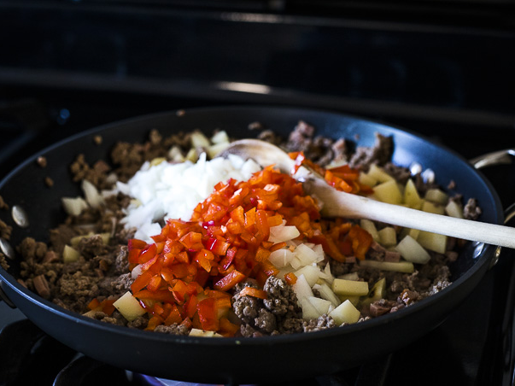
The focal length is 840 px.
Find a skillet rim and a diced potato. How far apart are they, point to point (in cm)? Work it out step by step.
Skillet rim: at (231, 340), depth ≈ 41.8 cm
Diced potato: at (389, 266), depth ≈ 54.1 cm
Offset in the image plane ≈ 10.6 cm
Depth offset = 54.1 − 41.8 = 12.3 cm
Distance = √(offset in the image plane² + depth offset²) = √(10.6² + 12.3²) = 16.2 cm
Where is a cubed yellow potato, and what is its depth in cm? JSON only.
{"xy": [349, 288], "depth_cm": 51.5}
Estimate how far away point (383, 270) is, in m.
0.542
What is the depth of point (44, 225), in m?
0.593
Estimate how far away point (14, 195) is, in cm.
56.8
